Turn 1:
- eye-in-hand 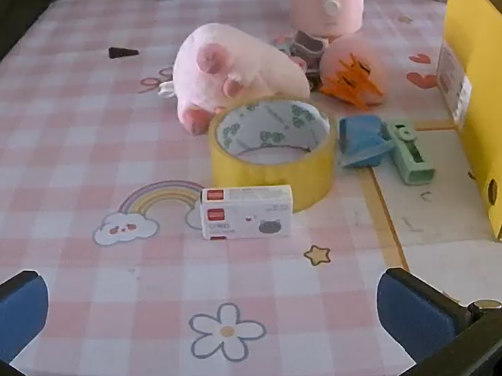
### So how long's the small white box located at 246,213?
Approximately 5.6cm.

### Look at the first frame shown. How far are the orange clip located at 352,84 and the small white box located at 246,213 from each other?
Approximately 17.0cm.

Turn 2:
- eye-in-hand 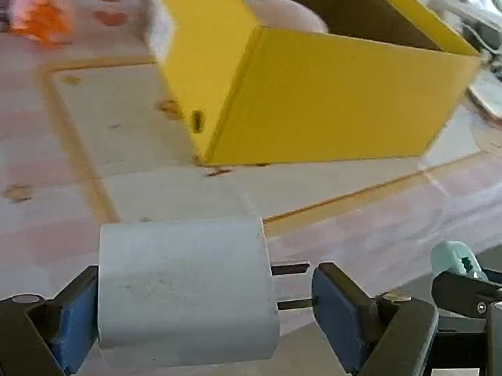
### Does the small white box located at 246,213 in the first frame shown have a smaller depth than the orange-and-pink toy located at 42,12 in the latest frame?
Yes.

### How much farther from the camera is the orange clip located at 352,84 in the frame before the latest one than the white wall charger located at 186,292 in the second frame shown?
28.7cm.

